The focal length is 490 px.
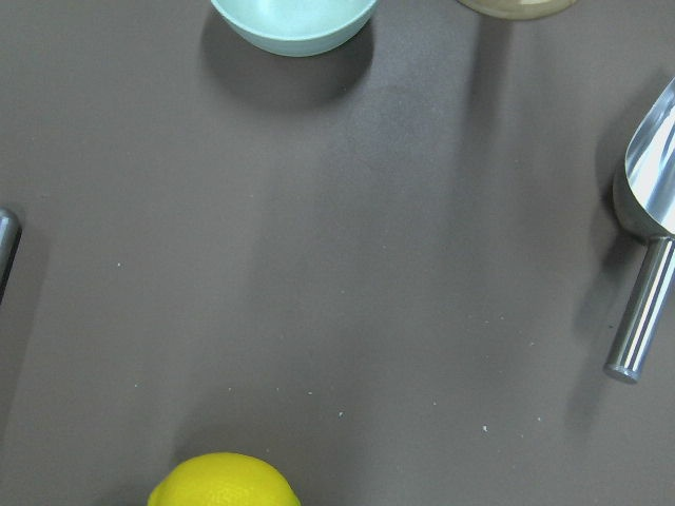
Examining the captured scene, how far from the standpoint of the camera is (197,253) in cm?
35.2

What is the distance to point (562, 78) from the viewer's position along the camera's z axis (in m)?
0.374

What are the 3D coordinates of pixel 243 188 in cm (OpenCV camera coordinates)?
(-7.1, -4.7, 36.1)

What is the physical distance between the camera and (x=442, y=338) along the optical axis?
33.8 cm

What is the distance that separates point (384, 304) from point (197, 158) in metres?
0.176

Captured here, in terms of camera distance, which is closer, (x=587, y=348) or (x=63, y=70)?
(x=587, y=348)

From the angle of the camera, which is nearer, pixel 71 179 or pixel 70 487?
pixel 70 487

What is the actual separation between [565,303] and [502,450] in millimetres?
110

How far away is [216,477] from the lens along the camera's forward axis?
0.276 meters

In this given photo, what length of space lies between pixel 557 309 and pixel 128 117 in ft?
1.137

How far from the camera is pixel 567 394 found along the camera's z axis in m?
0.330

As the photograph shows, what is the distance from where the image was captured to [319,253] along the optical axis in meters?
0.350

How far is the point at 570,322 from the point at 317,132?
22.7 centimetres

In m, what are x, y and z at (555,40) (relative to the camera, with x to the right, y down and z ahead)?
(0.169, -0.165, 0.381)

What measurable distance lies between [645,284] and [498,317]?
0.092 meters

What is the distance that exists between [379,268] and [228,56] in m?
0.204

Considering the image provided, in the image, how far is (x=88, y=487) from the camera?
324 millimetres

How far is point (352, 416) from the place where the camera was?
330mm

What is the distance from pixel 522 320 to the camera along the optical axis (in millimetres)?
340

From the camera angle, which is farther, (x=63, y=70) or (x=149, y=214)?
(x=63, y=70)

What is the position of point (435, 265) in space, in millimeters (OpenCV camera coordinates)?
(69, 10, 348)
